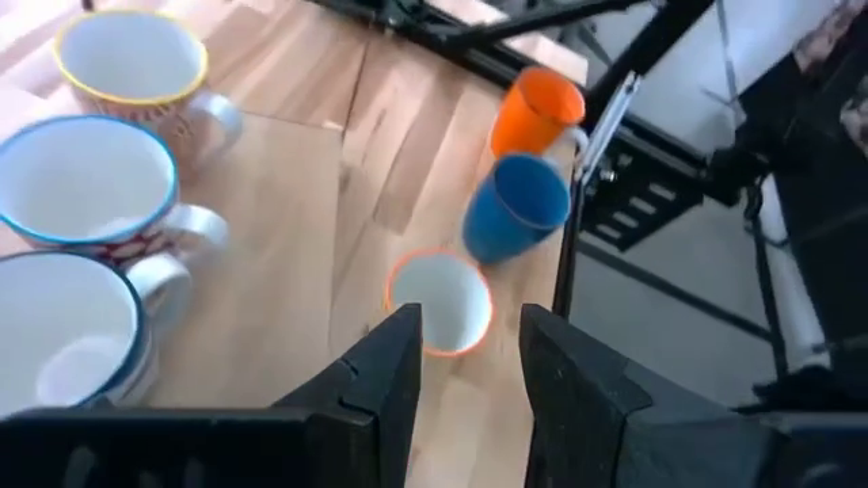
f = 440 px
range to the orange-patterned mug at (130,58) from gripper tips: 31.0 centimeters.
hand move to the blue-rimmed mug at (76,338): Left 18.2 centimeters / down 5.6 centimeters / forward 8.3 centimeters.
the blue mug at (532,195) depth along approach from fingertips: 35.2 centimeters.
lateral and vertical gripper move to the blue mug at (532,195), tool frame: Right 8.8 centimeters / down 5.0 centimeters.
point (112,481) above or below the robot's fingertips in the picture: Below.
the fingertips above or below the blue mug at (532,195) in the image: Below.
